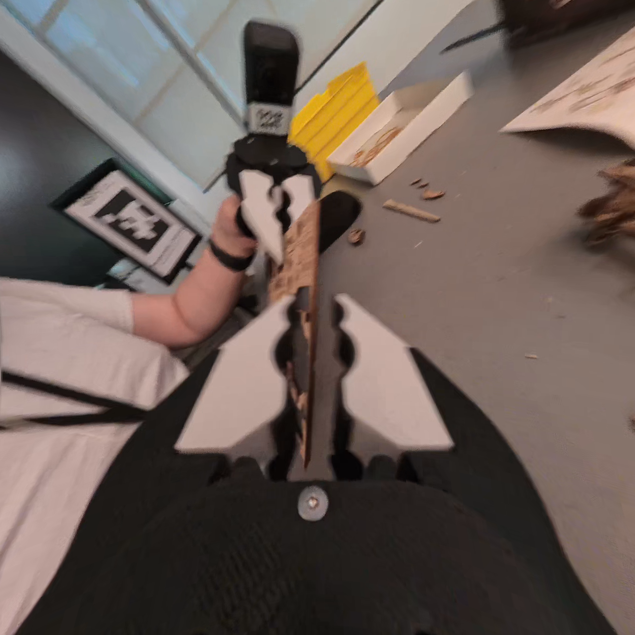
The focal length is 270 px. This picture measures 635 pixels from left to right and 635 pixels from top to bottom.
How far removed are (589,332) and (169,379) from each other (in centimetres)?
42.4

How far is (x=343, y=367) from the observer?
0.785ft

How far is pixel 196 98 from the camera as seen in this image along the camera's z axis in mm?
2300

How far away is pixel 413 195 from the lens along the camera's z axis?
1.063 ft

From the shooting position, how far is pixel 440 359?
0.19 meters

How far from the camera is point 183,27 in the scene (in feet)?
6.80

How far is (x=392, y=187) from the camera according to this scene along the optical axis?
0.37 meters

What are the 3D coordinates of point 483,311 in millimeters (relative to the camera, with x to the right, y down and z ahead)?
(116, -4, 187)

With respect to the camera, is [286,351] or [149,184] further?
[149,184]

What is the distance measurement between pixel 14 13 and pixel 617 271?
3.50m

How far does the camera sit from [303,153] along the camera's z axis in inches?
10.52

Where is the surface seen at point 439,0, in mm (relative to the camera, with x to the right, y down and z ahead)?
(1059, -2758, 2316)

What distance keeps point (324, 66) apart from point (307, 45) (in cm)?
21.2

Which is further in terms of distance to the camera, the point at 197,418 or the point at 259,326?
the point at 259,326

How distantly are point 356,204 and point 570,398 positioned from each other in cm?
32.9

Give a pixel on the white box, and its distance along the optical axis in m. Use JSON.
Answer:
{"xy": [402, 134], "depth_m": 0.369}

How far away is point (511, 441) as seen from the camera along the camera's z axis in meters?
0.14

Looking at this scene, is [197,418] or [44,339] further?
[44,339]
